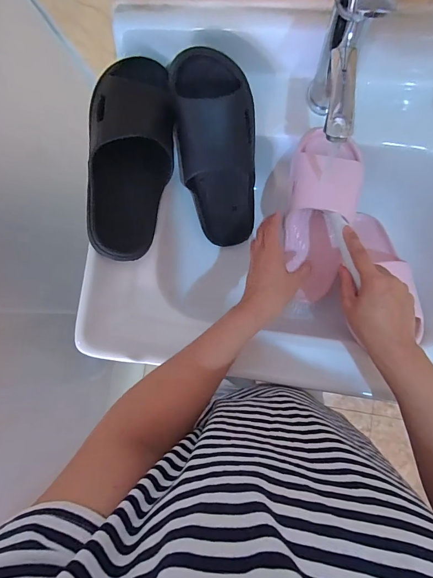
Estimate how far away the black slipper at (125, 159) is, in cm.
48.9
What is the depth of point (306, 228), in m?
0.470
